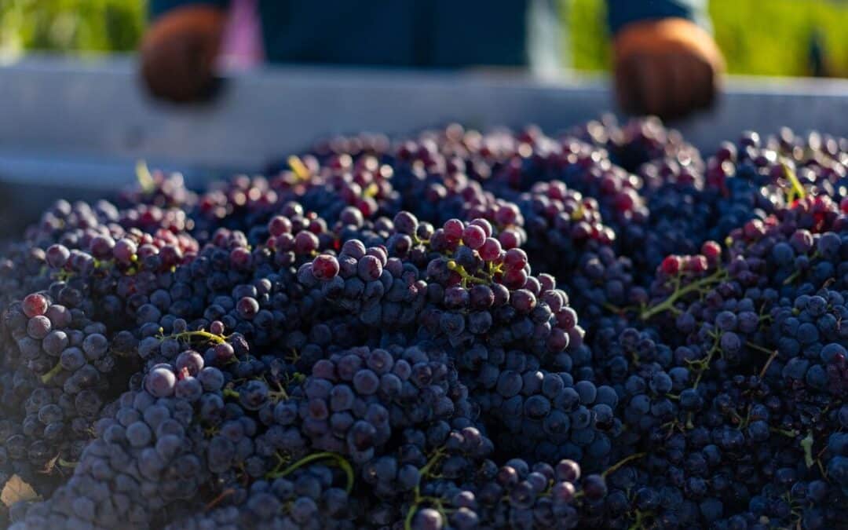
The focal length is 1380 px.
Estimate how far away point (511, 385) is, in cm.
76.2
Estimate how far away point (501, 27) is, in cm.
165.3
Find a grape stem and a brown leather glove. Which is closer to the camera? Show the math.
Grape stem: pixel (681, 294), depth ~ 82.8 cm
Brown leather glove: pixel (666, 67), depth ~ 123.1 cm
Compare the depths: 82.8 < 123.1
Answer: grape stem
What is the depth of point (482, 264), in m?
0.77
